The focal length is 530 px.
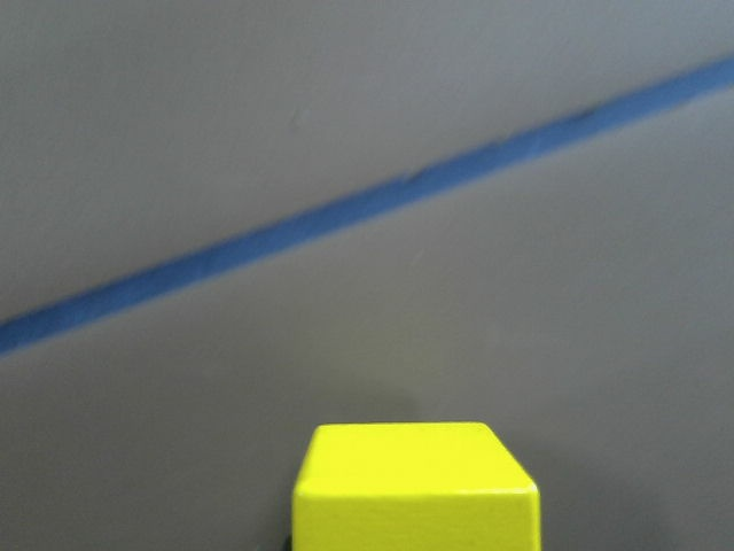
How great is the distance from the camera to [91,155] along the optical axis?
170mm

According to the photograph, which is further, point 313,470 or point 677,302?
point 677,302

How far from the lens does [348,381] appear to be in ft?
0.56

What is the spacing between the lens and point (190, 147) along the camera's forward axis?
0.17 meters

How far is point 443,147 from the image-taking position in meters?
0.17

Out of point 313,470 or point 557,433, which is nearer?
point 313,470

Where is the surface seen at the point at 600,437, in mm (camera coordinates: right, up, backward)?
(76, -52, -175)

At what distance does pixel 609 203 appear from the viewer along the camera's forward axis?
0.583 feet

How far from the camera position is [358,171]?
0.17 metres

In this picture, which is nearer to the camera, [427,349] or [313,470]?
[313,470]

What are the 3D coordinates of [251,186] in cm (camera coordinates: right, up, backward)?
(-3.7, 3.0, -17.2)

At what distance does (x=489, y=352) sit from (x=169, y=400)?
10.3 cm

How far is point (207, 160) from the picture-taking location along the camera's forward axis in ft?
0.56

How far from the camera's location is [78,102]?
0.17 m

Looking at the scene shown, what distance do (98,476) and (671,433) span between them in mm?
186

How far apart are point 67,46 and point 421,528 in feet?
0.58

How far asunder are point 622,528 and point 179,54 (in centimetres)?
21.1

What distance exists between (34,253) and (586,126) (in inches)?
7.22

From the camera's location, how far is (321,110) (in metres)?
0.17

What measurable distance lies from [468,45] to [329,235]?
7.8 centimetres

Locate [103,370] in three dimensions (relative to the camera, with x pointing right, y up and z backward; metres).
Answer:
(-0.083, -0.029, -0.168)
